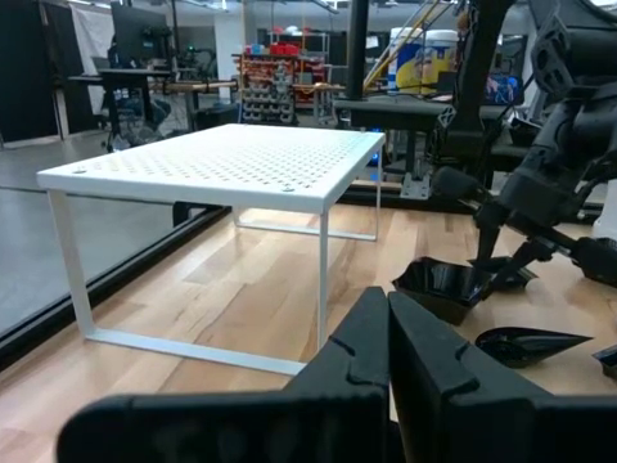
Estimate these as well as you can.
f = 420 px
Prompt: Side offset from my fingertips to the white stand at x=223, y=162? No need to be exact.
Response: Left: 5 in.

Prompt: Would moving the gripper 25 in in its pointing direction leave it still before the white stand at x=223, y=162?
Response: No.

